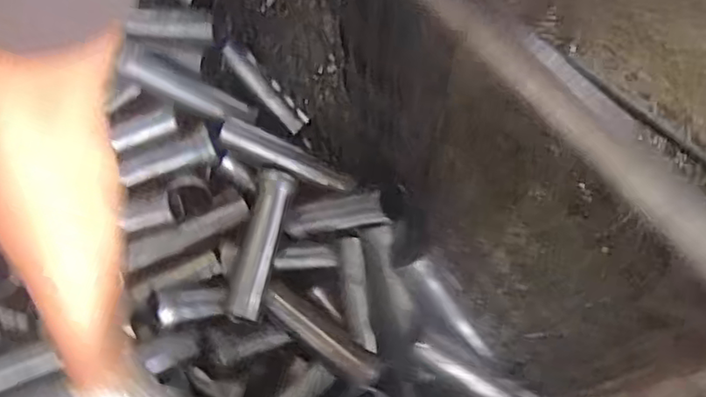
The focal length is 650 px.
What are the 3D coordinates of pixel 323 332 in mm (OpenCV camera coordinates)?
(-35, 158, 765)

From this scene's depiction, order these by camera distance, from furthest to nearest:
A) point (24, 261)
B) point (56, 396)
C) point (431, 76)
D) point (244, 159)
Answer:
point (244, 159)
point (56, 396)
point (431, 76)
point (24, 261)

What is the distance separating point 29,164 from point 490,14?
31.3cm

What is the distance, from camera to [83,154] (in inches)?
16.85

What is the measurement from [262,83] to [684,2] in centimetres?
93.2

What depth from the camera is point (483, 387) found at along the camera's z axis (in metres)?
0.72

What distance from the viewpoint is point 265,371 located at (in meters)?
0.83

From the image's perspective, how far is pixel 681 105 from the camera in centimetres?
119.6

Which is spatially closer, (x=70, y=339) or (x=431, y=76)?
(x=70, y=339)

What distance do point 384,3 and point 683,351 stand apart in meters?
0.35

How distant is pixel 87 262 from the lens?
453 mm

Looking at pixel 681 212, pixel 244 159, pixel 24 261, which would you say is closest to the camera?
pixel 681 212

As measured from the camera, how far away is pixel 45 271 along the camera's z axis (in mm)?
444

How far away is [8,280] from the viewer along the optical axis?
78.9 centimetres

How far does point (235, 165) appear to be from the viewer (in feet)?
2.82

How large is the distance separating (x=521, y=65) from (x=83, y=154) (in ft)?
0.97

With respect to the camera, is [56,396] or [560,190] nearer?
[560,190]

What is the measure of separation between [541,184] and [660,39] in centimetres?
86.5

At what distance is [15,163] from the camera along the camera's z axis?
1.326ft

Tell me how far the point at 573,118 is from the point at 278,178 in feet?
1.59

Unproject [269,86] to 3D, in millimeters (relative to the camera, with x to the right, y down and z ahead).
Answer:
(-115, -155, 898)

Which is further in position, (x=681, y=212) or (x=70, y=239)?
(x=70, y=239)

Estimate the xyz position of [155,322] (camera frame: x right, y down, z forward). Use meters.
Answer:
(-0.242, 0.151, 0.794)
